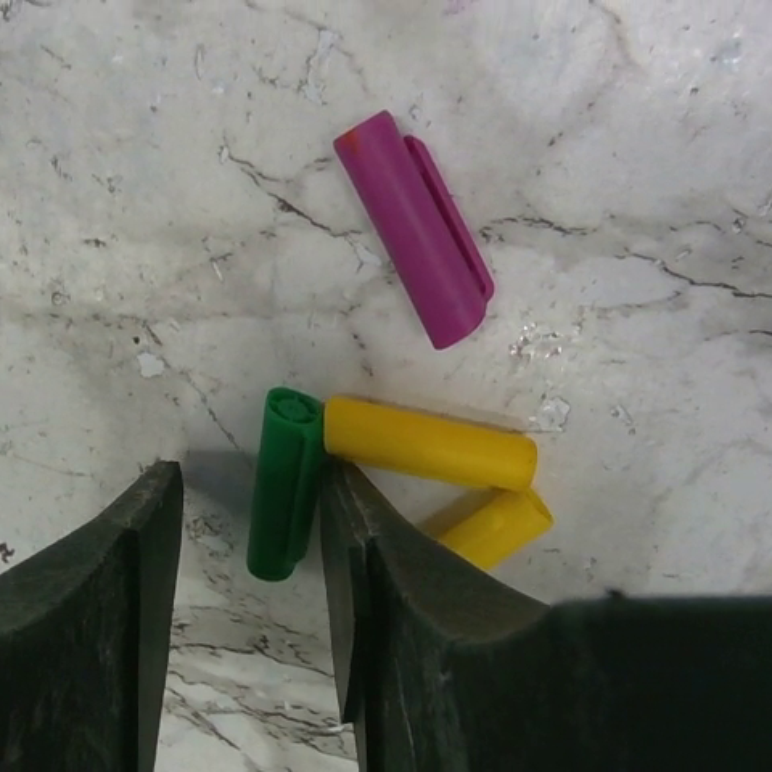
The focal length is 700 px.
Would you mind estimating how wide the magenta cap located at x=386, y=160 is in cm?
approximately 1.4 centimeters
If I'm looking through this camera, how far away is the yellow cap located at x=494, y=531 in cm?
approximately 14.2 centimeters
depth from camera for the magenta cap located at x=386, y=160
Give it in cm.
approximately 11.7 centimeters
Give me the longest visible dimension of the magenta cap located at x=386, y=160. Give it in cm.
approximately 4.0 centimeters
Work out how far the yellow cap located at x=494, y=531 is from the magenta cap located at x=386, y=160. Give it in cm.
approximately 7.6 centimeters
